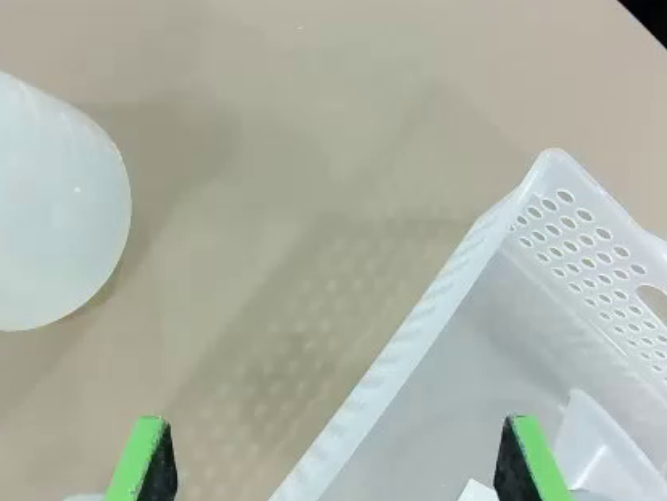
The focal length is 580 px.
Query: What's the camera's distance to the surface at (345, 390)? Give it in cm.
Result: 26.3 centimetres
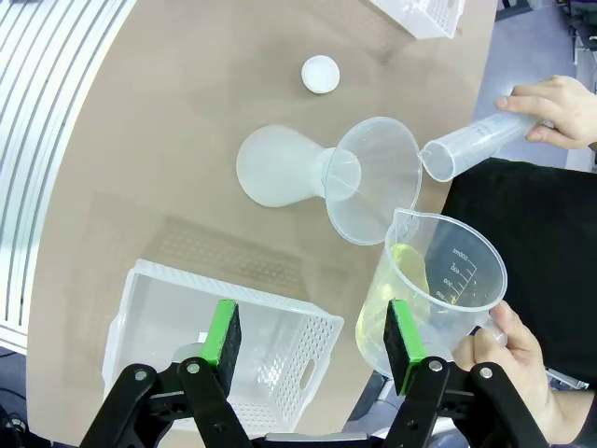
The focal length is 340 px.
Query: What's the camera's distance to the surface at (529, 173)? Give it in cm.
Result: 50.8 centimetres
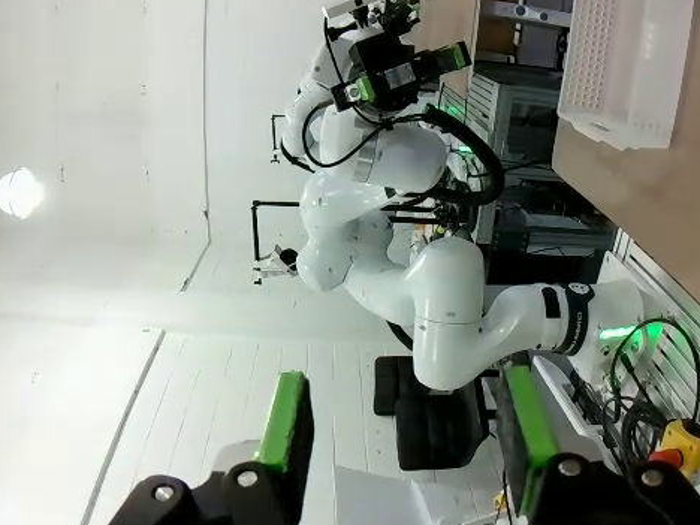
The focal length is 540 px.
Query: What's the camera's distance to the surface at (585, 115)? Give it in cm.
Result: 72.7 centimetres
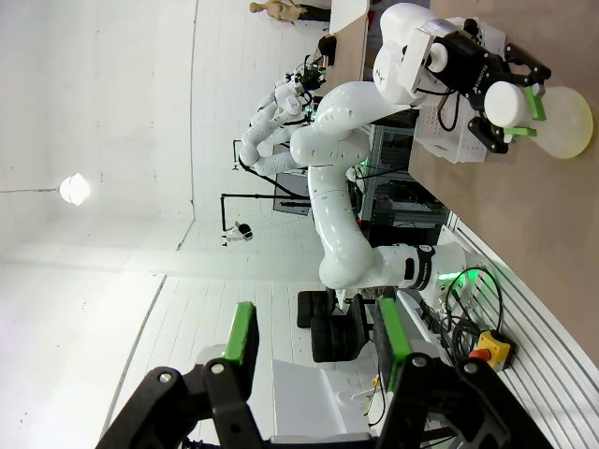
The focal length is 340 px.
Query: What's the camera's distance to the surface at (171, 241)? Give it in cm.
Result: 389.7 centimetres
